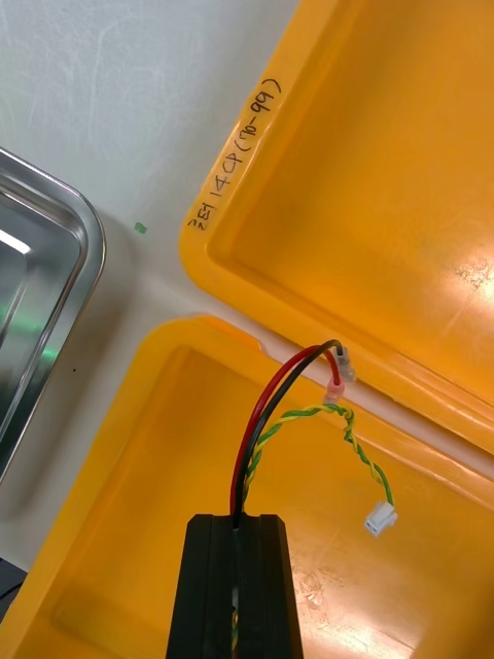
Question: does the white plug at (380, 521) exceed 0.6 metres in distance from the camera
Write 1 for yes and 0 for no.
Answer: 0

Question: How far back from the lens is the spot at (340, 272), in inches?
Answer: Approximately 10.3 inches.

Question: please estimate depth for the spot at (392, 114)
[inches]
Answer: It's 9.6 inches away.

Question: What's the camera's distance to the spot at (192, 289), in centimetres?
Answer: The camera is 27.4 centimetres from the spot at (192, 289).

